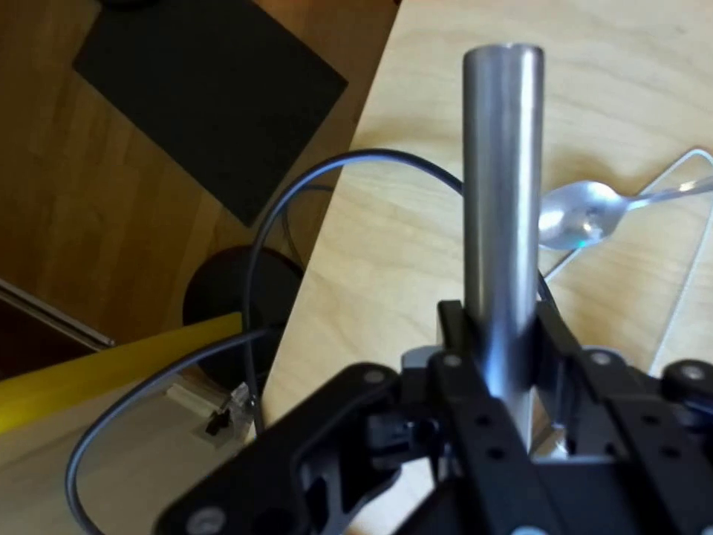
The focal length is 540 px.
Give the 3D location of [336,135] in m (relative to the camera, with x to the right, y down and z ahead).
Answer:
(-0.039, -0.276, 1.148)

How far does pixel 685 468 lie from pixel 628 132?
0.997 ft

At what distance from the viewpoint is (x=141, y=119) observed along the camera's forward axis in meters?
1.308

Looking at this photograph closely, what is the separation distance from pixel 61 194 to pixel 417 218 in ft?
4.256

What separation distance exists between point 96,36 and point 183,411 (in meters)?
0.888

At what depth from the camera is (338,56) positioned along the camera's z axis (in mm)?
1133

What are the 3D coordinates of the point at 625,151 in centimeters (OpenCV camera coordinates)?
(17.1, -7.4, 33.5)

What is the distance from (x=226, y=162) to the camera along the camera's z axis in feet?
4.096

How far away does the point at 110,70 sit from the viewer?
4.321 feet

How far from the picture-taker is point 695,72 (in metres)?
0.318

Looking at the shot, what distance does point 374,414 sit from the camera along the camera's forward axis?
11.1 centimetres

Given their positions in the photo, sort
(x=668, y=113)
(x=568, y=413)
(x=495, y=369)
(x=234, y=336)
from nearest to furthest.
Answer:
(x=568, y=413)
(x=495, y=369)
(x=668, y=113)
(x=234, y=336)

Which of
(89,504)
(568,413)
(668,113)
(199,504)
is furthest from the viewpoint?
(89,504)

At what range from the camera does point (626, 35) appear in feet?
1.069

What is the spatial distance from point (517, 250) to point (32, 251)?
5.215 ft

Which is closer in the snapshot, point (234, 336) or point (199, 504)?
point (199, 504)

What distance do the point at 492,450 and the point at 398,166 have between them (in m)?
0.308

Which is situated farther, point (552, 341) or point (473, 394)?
point (552, 341)

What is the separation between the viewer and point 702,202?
1.070 feet

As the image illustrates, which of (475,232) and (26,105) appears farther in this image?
(26,105)

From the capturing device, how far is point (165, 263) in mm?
1345

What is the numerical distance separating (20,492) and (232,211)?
648 mm

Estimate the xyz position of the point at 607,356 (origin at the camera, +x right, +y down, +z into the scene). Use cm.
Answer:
(5.9, 2.1, 12.4)
